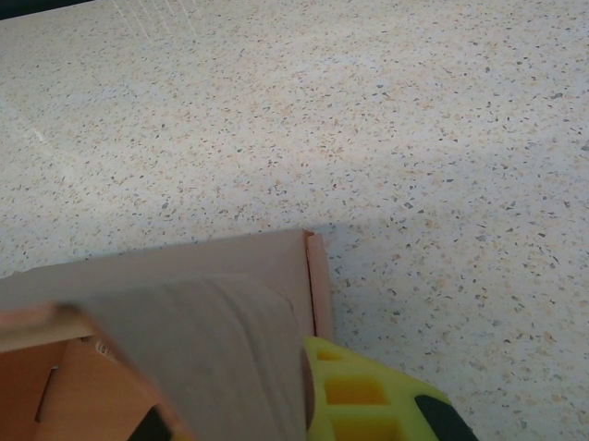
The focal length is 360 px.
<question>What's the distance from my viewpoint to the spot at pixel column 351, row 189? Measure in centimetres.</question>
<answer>Maybe 21.4 centimetres.</answer>
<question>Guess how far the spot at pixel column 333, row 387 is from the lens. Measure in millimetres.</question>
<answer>About 71 millimetres.</answer>
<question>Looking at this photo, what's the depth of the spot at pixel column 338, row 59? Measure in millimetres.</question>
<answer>Roughly 287 millimetres.</answer>
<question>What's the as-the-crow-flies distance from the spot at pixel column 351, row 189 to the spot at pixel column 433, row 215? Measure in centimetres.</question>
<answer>They're about 4.8 centimetres apart.</answer>
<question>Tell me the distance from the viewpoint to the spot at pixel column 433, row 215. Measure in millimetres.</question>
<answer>Around 193 millimetres.</answer>
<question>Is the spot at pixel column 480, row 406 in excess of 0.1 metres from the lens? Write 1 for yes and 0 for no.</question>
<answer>1</answer>
